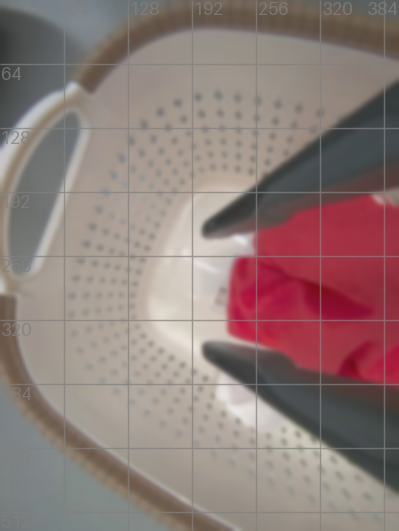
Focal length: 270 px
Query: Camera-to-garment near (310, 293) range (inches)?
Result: The range from the camera to the garment near (310, 293) is 6.7 inches.
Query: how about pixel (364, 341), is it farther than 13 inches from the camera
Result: no
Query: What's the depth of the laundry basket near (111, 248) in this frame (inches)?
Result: Looking through the camera, the laundry basket near (111, 248) is about 8.0 inches away.
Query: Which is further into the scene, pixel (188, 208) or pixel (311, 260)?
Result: Between pixel (311, 260) and pixel (188, 208), the one that lies farther from the camera is pixel (188, 208).
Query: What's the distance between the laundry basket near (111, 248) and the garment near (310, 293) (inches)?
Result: Straight-line distance, the laundry basket near (111, 248) to the garment near (310, 293): 5.7 inches.
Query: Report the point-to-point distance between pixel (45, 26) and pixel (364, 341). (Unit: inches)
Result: The direct distance between pixel (45, 26) and pixel (364, 341) works out to 18.7 inches.
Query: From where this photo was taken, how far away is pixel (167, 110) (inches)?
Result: Looking through the camera, pixel (167, 110) is about 6.7 inches away.
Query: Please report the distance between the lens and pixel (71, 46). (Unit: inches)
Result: From the lens, pixel (71, 46) is about 12.6 inches away.
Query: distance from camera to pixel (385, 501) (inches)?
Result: In this image, the depth of pixel (385, 501) is roughly 6.2 inches.
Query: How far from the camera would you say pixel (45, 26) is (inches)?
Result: Pixel (45, 26) is at a depth of 12.9 inches.
